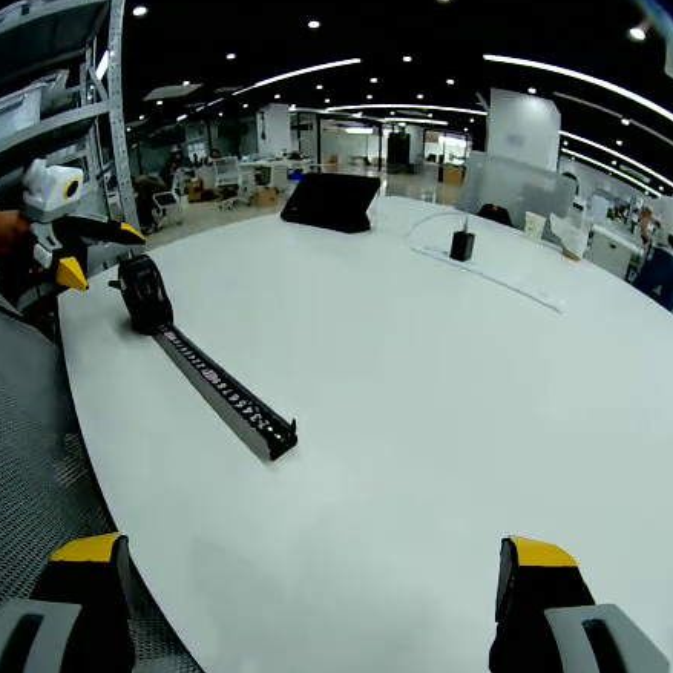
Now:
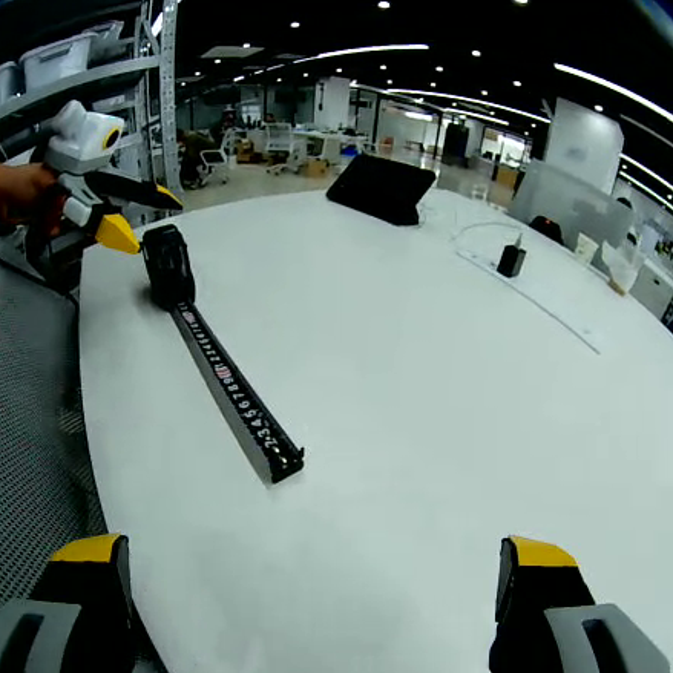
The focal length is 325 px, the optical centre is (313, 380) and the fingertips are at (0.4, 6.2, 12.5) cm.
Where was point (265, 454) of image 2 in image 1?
[261, 434]
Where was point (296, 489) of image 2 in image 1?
[294, 465]
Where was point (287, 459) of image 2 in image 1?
[282, 435]
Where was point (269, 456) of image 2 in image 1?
[264, 435]
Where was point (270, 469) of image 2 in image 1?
[268, 446]
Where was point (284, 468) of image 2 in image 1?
[280, 443]
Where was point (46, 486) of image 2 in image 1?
[50, 495]
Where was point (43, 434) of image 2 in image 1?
[42, 452]
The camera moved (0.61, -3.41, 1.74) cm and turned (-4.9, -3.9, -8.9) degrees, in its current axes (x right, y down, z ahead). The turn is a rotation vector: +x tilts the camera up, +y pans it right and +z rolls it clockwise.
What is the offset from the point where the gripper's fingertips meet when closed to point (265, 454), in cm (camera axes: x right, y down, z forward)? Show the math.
Match in image 1: (261, 434)
Lens distortion: small
With the camera's turn undone = (261, 434) rotated by (4.9, 3.9, 8.9) degrees = (278, 399)
Shift in y = 399 - 454 = -55 px
Pixels from centre = 399 - 380 = 19 px
Depth = (focal length * move down - pixels from centre * move ahead) / shift = (325 * (-3.41) - 19 * 1.74) / (-55) = (-1108.25 - 33.06) / (-55) = -1141.31 / (-55) = 20.8 cm
Right of the camera ≈ -3.1 cm
Down from the camera ≈ 4.9 cm
Offset = (right, down, depth) - fingertips = (-3.1, 4.9, 20.8) - (0.4, 6.2, 12.5) = (-3.5, -1.3, 8.3) cm
Between the fingers? no
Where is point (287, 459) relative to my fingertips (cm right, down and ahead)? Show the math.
Match in image 1: (282, 435)
Lens distortion: small
With the camera's turn undone = (282, 435) rotated by (4.9, 3.9, 8.9) degrees = (298, 403)
Shift in y = 403 - 459 = -56 px
Pixels from centre = 403 - 380 = 23 px
Depth = (focal length * move down - pixels from centre * move ahead) / shift = (325 * (-3.41) - 23 * 1.74) / (-56) = (-1108.25 - 40.02) / (-56) = -1148.27 / (-56) = 20.5 cm
Right of the camera = (x - centre x) * depth / focal length = (287 - 313) * 20.5 / 325 = -1.6 cm
Down from the camera = (y - centre y) * depth / focal length = (459 - 380) * 20.5 / 325 = 5.0 cm
Offset = (right, down, depth) - fingertips = (-1.6, 5.0, 20.5) - (0.4, 6.2, 12.5) = (-2.0, -1.2, 8.0) cm
Between the fingers? no
